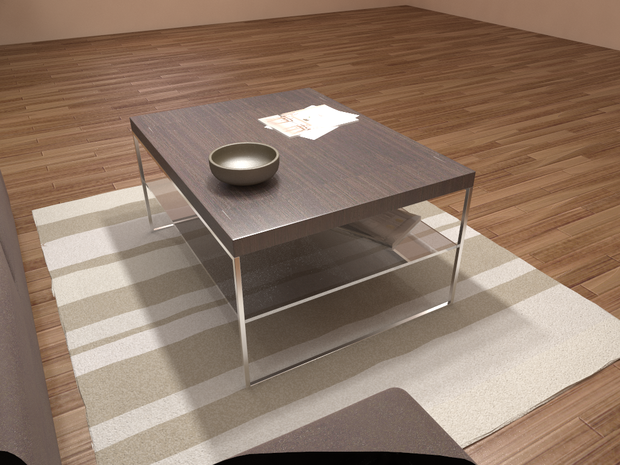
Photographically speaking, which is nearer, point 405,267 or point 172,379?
point 172,379

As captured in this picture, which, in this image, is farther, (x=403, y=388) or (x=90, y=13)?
(x=90, y=13)

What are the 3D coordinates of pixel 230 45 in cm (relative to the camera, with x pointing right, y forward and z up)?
(-88, 595, 208)

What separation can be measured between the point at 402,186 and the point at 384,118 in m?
2.31

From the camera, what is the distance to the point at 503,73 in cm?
490

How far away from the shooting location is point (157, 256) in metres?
2.33

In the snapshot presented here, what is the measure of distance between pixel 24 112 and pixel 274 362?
326 cm

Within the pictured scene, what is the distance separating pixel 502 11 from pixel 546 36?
0.79 meters

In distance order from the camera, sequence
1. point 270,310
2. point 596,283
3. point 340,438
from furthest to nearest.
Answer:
point 596,283, point 270,310, point 340,438

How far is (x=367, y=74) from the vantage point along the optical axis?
4876 millimetres

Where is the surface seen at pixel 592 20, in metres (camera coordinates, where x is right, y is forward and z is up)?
(3.07, 5.84, 2.31)

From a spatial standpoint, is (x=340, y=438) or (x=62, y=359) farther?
(x=62, y=359)

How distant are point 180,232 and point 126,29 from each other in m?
5.46

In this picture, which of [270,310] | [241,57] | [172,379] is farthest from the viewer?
[241,57]

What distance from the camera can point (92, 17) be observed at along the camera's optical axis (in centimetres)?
630

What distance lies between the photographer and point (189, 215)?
2097 millimetres

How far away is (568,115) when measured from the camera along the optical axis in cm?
390

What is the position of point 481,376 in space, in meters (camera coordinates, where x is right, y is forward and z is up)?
(0.55, 1.73, -0.46)

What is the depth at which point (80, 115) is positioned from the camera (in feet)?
12.9

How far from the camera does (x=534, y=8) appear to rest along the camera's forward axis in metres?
6.43

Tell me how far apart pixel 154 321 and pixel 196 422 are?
51 cm

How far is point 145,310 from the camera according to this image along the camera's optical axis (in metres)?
2.02

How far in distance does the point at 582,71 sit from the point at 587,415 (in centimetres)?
426
